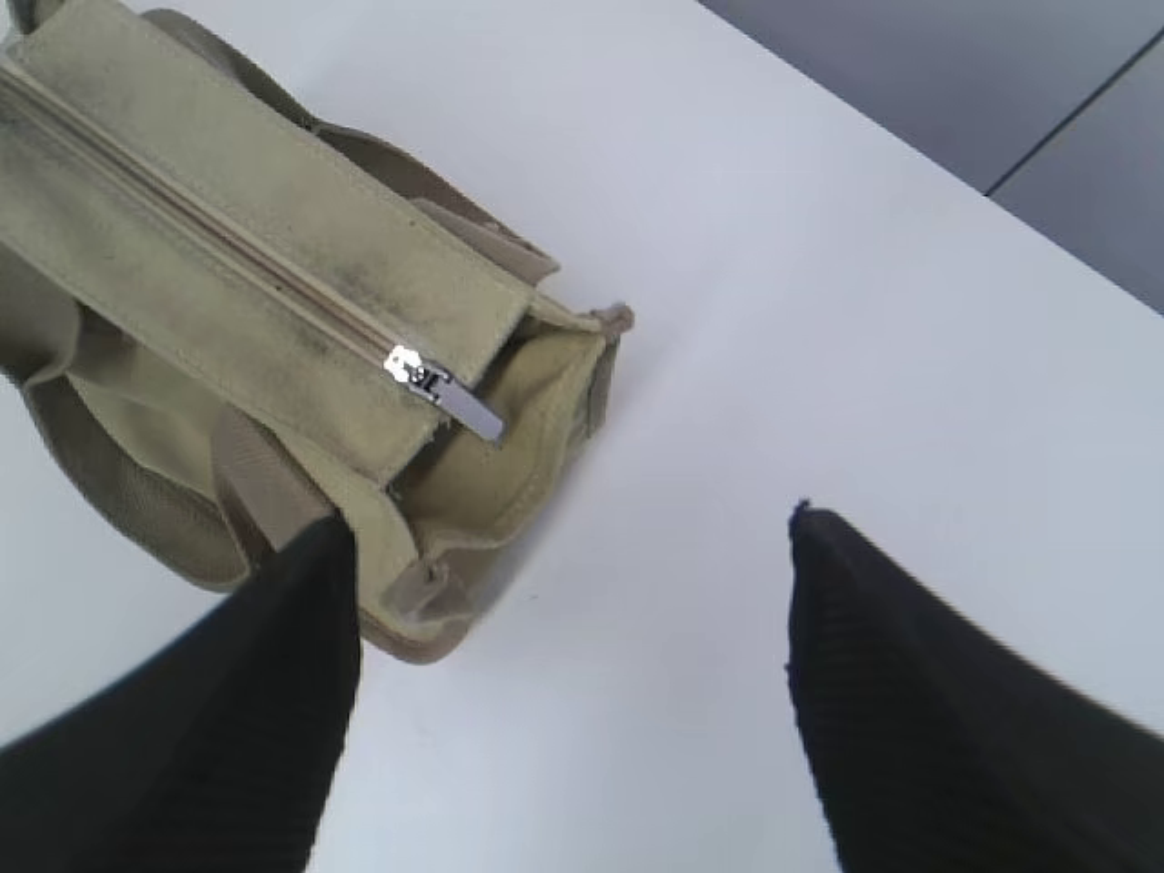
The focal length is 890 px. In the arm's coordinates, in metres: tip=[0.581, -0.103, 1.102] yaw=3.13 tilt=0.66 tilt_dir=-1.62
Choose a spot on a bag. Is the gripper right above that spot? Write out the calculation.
Bag: pixel (202, 273)
Where the gripper would land: (546, 606)
Offset right in the picture: about -0.108 m
Offset up in the picture: about 0.101 m
Picture right, in the arm's axes = (cos(yaw), sin(yaw)) = (cos(3.13), sin(3.13)) = (-1.000, 0.012)
Picture up, in the arm's axes = (-sin(yaw), cos(yaw)) = (-0.012, -1.000)
Move = offset right * picture right + offset up * picture up = -0.108 * (-1.000, 0.012) + 0.101 * (-0.012, -1.000) = (0.107, -0.102) m
Goal = tip + move = (0.581, -0.103) + (0.107, -0.102) = (0.688, -0.205) m
Length of the move = sqrt(0.107^2 + (-0.102)^2) = 0.148 m
Lined up (within 0.02 m)? 0.148 >= 0.02, so no
